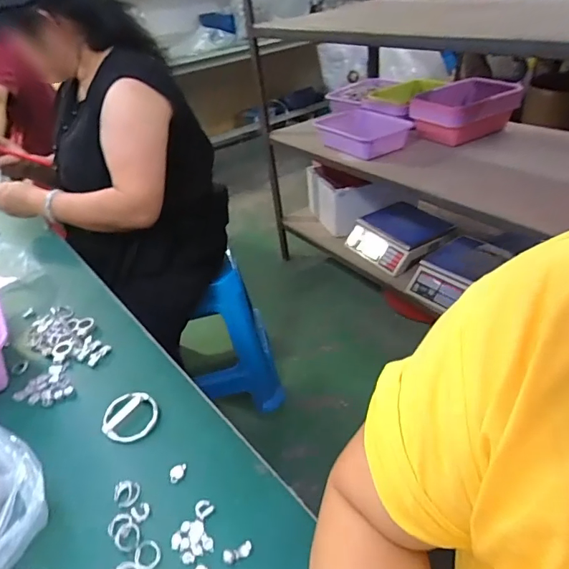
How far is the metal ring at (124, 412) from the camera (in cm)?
50.0
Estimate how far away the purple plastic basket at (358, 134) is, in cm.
135.4
